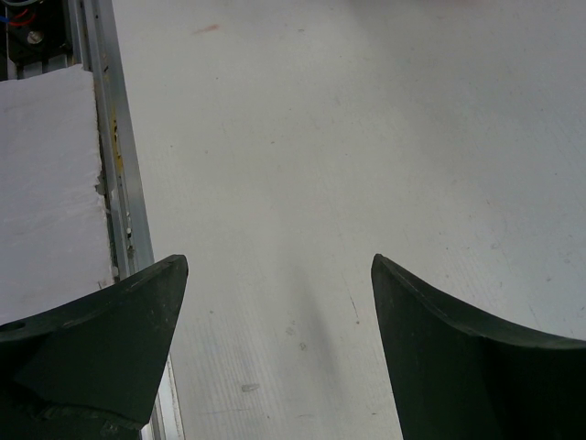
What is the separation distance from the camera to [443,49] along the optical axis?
369mm

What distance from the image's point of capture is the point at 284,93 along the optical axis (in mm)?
367

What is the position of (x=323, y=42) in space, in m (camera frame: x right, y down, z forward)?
(0.033, -0.197, 0.385)

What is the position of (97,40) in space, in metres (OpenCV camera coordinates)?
(-0.233, -0.219, 0.421)

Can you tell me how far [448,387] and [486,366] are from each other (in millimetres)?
19

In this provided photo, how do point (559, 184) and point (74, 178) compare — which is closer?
point (559, 184)

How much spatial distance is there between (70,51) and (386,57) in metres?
0.363

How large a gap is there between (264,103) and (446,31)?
20.9 centimetres

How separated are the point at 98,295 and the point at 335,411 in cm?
22.4

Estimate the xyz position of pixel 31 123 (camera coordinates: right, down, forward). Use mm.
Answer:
(-281, -109, 380)

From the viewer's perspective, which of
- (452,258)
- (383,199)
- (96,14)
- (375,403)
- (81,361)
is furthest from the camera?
(96,14)

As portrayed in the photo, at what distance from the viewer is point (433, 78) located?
358 mm

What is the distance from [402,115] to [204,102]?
201 millimetres

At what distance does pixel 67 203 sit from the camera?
1.127 ft

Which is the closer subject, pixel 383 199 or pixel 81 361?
pixel 81 361

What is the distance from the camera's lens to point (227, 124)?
1.183 feet

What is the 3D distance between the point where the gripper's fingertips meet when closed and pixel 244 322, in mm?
162

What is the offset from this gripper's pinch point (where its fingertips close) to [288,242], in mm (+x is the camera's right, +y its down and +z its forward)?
(2, -2, 165)

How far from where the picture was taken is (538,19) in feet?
1.219

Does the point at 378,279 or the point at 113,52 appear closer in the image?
the point at 378,279

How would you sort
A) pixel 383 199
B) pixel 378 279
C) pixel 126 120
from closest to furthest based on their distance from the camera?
pixel 378 279
pixel 383 199
pixel 126 120

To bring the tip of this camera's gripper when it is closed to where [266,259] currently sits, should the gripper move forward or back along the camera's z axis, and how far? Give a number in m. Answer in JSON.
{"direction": "forward", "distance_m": 0.161}

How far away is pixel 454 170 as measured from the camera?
32.4 centimetres

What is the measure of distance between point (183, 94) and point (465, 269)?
0.322 metres

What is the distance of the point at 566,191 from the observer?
309mm

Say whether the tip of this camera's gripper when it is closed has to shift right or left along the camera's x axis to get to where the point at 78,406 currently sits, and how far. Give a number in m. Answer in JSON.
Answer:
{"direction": "left", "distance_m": 0.040}

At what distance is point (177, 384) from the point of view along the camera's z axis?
28.3cm
